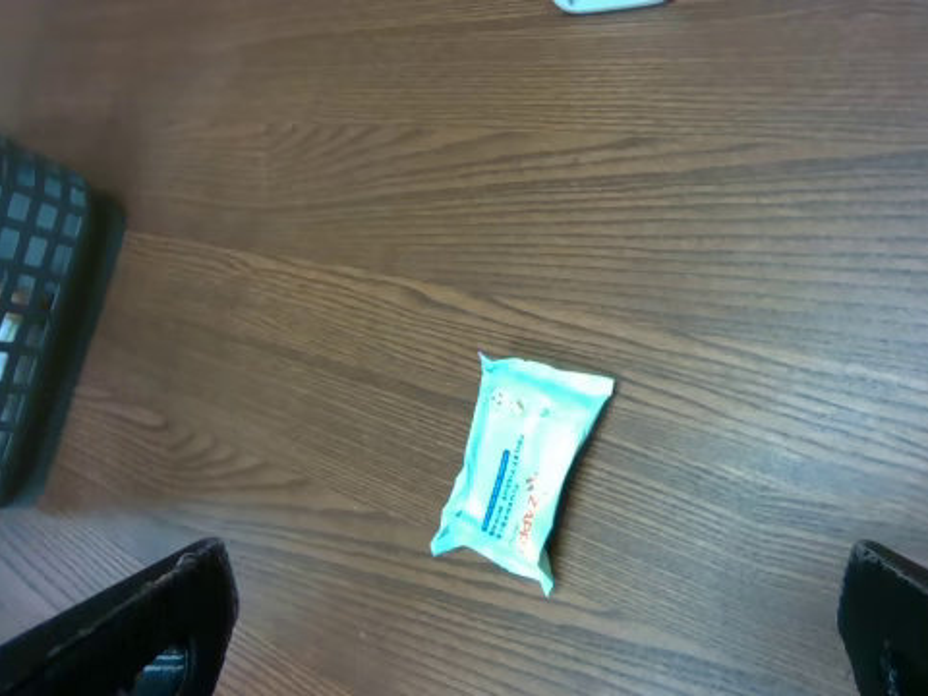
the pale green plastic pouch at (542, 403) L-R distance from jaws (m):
0.003 right
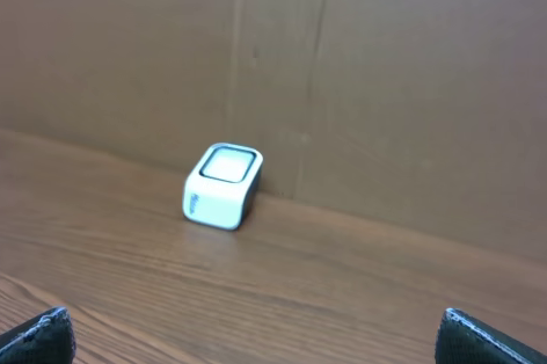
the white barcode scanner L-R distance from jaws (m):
0.046 left
